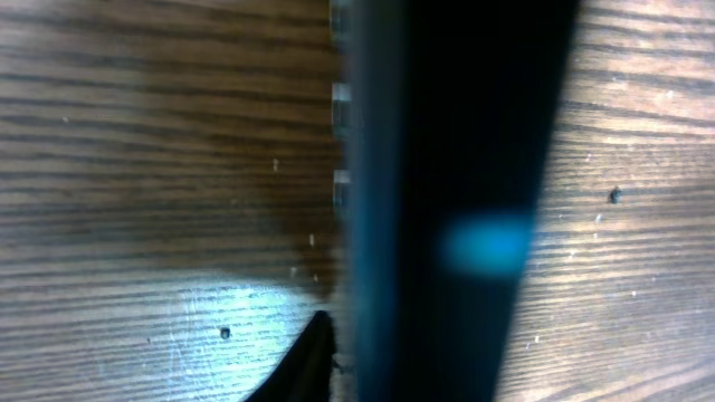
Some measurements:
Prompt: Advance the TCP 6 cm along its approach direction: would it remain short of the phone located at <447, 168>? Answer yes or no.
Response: No.

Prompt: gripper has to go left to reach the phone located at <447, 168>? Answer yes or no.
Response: No.

